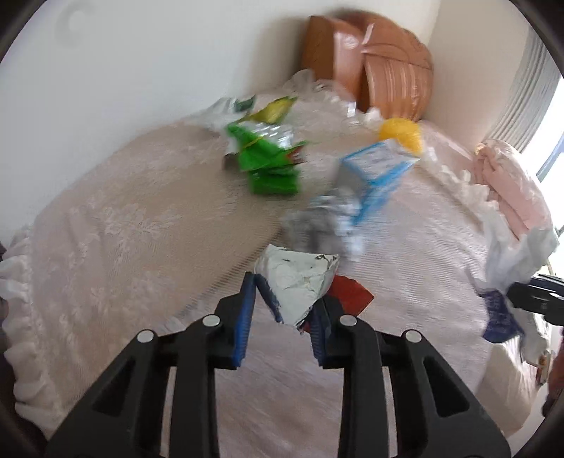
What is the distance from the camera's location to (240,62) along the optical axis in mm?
322

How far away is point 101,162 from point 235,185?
24.7 centimetres

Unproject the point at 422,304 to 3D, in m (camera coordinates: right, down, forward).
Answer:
(0.142, 0.073, 0.170)

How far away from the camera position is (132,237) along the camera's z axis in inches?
7.16

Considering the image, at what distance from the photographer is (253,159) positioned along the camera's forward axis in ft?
0.65

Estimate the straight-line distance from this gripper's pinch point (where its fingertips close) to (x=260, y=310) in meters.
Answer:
0.04

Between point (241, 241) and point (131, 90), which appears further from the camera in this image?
point (131, 90)

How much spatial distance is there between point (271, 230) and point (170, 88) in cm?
30.0

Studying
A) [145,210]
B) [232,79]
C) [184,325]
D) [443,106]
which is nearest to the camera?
[184,325]

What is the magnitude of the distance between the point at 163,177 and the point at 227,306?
207 mm

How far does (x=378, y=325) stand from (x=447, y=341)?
92 millimetres

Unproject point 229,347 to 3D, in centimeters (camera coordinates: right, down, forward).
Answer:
(-1.7, 4.2, 6.9)

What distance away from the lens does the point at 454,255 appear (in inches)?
8.08

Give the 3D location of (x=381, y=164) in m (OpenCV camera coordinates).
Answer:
(0.096, -0.060, 0.178)

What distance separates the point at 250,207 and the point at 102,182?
222mm

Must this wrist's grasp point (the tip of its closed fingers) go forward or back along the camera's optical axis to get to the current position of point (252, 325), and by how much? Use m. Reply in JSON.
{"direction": "forward", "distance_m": 0.022}

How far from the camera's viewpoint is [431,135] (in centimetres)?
108.4

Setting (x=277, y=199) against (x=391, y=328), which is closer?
(x=391, y=328)

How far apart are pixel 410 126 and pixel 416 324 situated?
0.29 metres

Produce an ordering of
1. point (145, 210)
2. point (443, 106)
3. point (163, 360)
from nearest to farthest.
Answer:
point (163, 360)
point (145, 210)
point (443, 106)

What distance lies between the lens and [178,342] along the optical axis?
6.3cm

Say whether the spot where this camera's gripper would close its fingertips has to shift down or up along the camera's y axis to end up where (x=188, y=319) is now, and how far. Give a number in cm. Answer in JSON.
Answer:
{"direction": "down", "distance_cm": 3.5}

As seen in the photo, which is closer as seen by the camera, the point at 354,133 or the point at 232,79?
the point at 354,133

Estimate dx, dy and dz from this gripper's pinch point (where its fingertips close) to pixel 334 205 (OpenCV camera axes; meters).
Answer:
(0.043, -0.053, 0.029)

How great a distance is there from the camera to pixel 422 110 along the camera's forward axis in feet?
3.44

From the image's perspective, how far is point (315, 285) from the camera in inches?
3.82

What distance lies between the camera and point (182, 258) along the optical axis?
0.578ft
